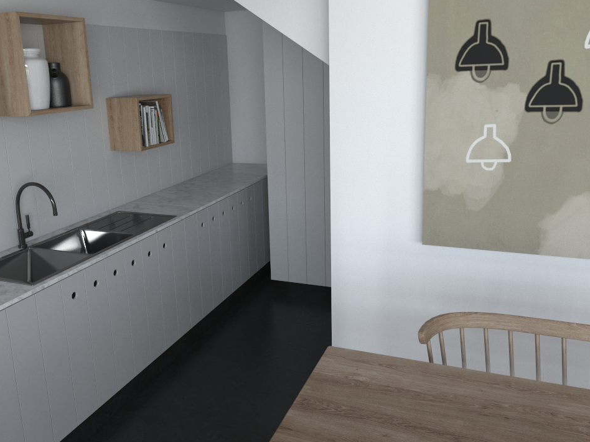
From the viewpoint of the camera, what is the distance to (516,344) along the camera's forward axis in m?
2.69

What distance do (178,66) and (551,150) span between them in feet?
9.55

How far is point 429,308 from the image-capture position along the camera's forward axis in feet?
9.14

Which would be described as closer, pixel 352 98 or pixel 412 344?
pixel 352 98

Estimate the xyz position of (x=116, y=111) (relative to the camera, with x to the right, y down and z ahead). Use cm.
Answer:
(-116, -71, 348)

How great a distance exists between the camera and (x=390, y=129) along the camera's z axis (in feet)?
8.57

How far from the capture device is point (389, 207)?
2.72 m

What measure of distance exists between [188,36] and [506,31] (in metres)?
2.80

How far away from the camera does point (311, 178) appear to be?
4111mm

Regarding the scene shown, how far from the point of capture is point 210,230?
3.79 m

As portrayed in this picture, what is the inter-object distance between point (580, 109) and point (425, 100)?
626 millimetres

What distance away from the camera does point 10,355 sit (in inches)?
88.7

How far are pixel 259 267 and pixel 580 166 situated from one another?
2830 millimetres

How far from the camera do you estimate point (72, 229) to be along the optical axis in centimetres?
318

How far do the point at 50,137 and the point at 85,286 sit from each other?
99 cm

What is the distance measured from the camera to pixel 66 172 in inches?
127

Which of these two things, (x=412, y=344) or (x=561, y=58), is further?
(x=412, y=344)

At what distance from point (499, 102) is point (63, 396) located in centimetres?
236

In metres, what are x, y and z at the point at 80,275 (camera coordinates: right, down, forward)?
(-1.02, 0.26, 2.60)

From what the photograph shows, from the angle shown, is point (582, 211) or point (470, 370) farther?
point (582, 211)

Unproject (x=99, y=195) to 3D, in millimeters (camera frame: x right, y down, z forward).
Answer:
(-1270, -165, 3510)

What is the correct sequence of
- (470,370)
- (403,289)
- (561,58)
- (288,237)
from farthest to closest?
(288,237), (403,289), (561,58), (470,370)

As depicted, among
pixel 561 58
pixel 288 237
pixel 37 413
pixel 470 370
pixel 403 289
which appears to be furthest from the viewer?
pixel 288 237
